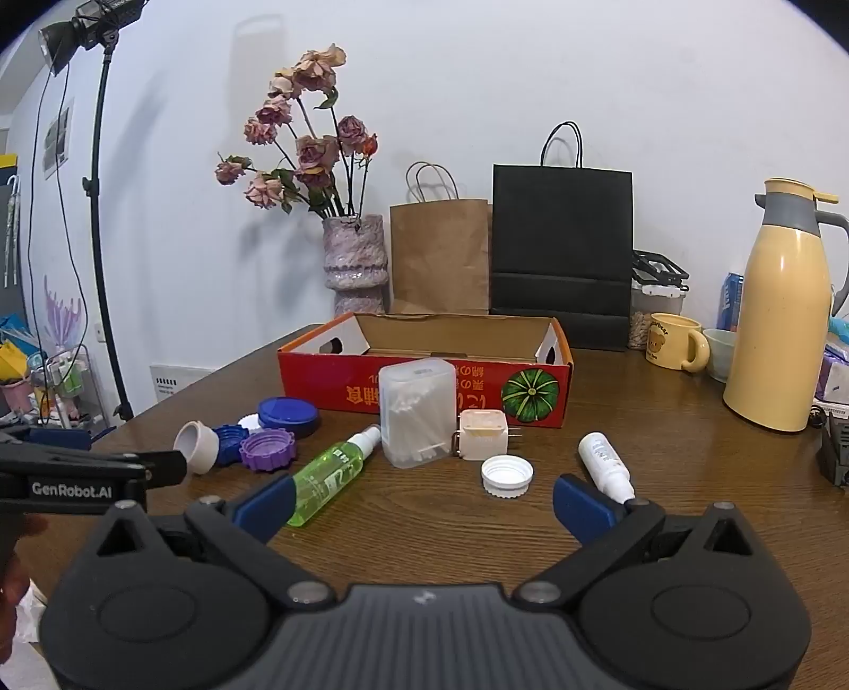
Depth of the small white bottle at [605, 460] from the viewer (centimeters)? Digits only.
28.7

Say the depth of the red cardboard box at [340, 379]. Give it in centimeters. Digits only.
42.8

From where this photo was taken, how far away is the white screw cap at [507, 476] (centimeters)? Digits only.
29.5

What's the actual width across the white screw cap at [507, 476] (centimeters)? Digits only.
4.1

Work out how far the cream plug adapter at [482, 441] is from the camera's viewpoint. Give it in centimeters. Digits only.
33.8

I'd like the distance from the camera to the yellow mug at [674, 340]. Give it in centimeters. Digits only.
54.3

